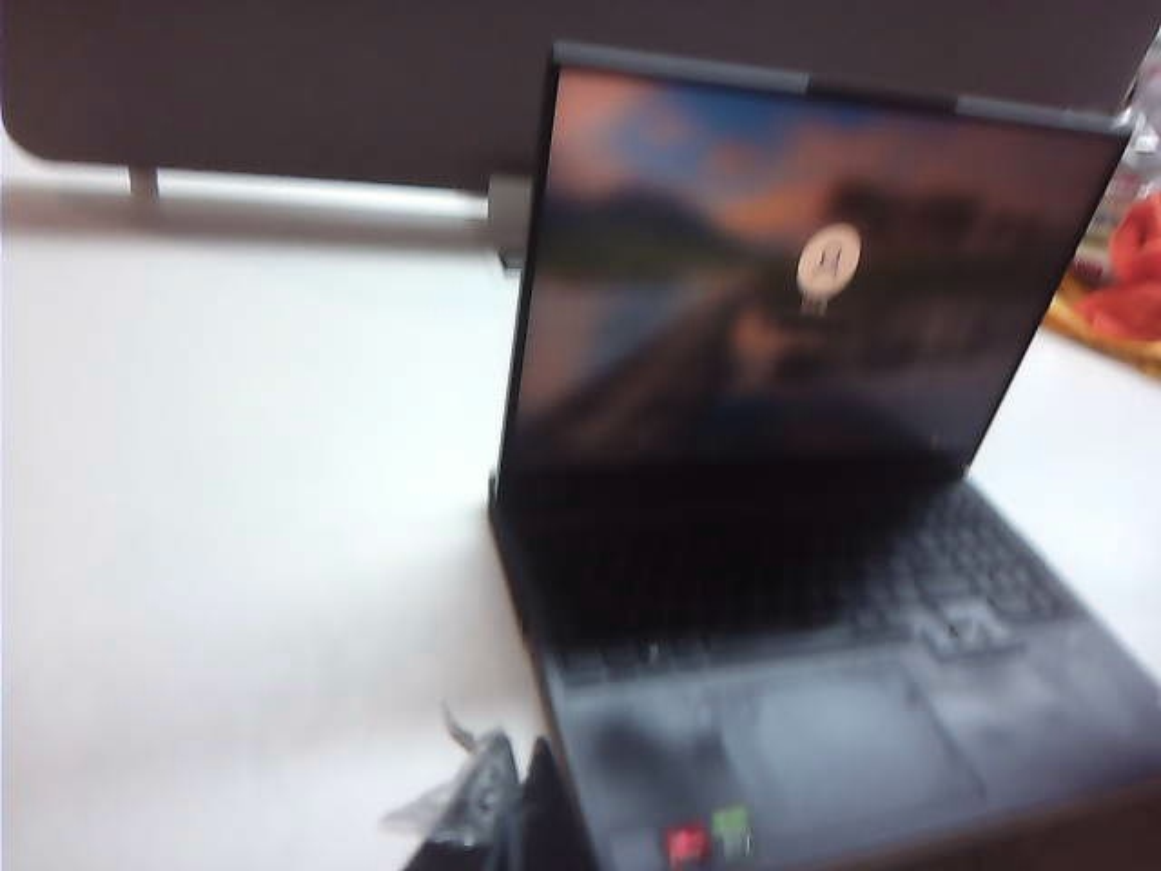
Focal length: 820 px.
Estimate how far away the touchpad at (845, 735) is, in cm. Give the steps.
Real span ≈ 7.7 cm
Edges: (833, 670), (861, 819)
Apparent span = √((861 − 833)² + (819 − 670)²) = 152 px
Distance = focal length × real span / apparent span = 820 × 7.7 / 152 = 41.5 cm
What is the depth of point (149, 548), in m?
0.443
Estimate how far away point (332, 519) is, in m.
0.485
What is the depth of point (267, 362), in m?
0.598
